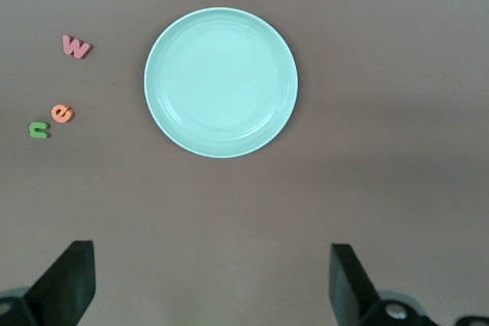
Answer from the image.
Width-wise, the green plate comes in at 200 mm.
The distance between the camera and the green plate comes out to 539 mm.
